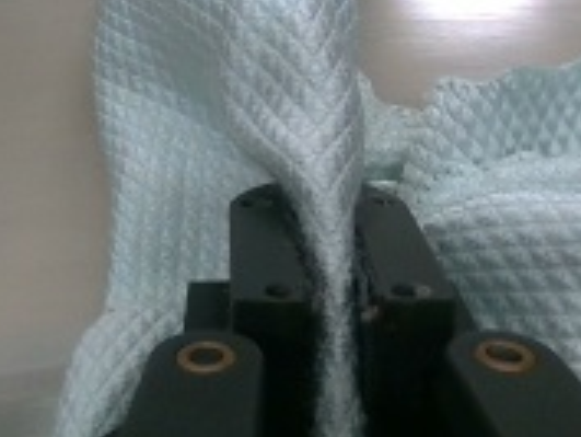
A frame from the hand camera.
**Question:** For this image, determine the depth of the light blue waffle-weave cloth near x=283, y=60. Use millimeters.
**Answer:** 96

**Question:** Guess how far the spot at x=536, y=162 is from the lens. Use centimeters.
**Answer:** 10.9

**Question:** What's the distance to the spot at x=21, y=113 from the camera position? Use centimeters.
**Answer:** 13.9

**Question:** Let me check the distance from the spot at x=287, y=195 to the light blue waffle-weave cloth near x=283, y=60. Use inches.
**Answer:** 0.7

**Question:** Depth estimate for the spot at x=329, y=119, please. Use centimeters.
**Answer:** 9.5

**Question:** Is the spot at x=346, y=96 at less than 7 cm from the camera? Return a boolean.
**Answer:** False

